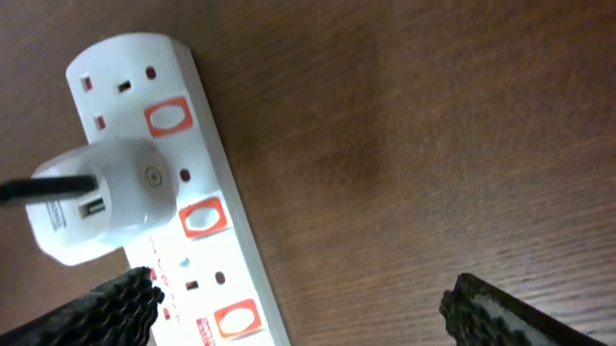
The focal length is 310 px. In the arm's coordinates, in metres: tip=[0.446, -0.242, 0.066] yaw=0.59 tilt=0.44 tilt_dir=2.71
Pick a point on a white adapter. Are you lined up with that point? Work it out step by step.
White adapter: pixel (100, 197)
Going straight down, the gripper lands at: (338, 231)
Offset right in the picture ≈ -0.090 m
Offset up in the picture ≈ 0.023 m
Picture right, in the arm's axes = (cos(yaw), sin(yaw)) = (cos(0.59), sin(0.59)) = (0.831, 0.556)
Picture up, in the arm's axes = (-sin(yaw), cos(yaw)) = (-0.556, 0.831)
Move = offset right × picture right + offset up × picture up = -0.090 × (0.831, 0.556) + 0.023 × (-0.556, 0.831) = (-0.088, -0.031) m
Target = tip + move = (0.446, -0.242) + (-0.088, -0.031) = (0.358, -0.273) m
Length of the move = √((-0.088)² + (-0.031)²) = 0.093 m
Lined up (within 0.02 m)? 0.093 ≥ 0.02, so no
